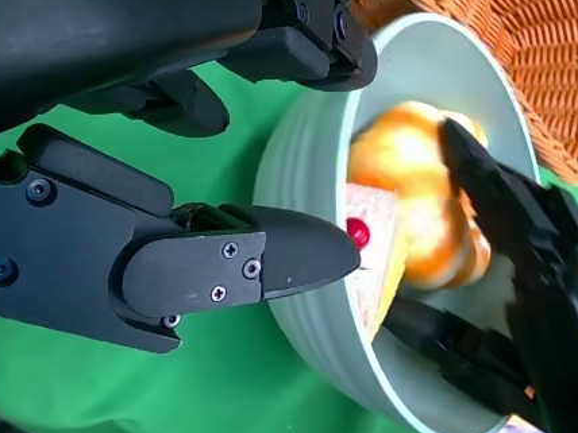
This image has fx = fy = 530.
distance camera to the point at (369, 18): 34.3 cm
camera-to-point at (467, 115) distance: 31.9 cm
sensor-to-point at (88, 293) distance: 10.3 cm
distance to the point at (237, 132) minus distance to the point at (127, 270): 20.3 cm
the point at (101, 120) camera range: 26.4 cm
the point at (389, 132) depth (from camera): 29.1 cm
